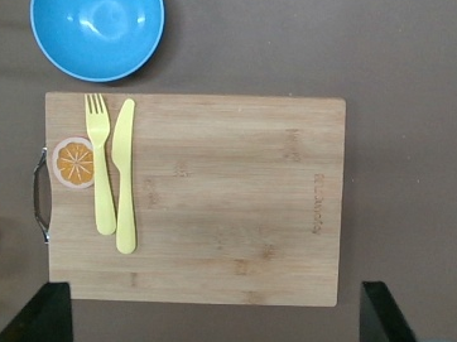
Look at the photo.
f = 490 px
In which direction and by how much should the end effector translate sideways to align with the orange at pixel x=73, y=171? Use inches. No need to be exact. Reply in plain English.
The side offset from the fingertips to the orange at pixel x=73, y=171 works out to 7 inches left.
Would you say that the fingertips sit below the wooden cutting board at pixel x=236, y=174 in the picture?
Yep.
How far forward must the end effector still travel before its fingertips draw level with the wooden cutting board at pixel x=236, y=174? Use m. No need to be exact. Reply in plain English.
Along where the gripper points, the separation between its tips and the wooden cutting board at pixel x=236, y=174 is 0.38 meters.
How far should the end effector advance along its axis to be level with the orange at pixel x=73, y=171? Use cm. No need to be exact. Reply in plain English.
The approach depth from the fingertips to the orange at pixel x=73, y=171 is about 38 centimeters.
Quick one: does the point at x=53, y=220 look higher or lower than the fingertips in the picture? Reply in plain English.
The point at x=53, y=220 is higher in the picture.
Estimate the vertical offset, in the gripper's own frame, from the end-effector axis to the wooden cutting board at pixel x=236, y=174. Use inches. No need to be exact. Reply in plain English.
The up/down offset of the wooden cutting board at pixel x=236, y=174 from the tool axis, in the gripper frame, is 2 inches down.
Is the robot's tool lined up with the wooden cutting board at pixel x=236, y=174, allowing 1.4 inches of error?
Nope
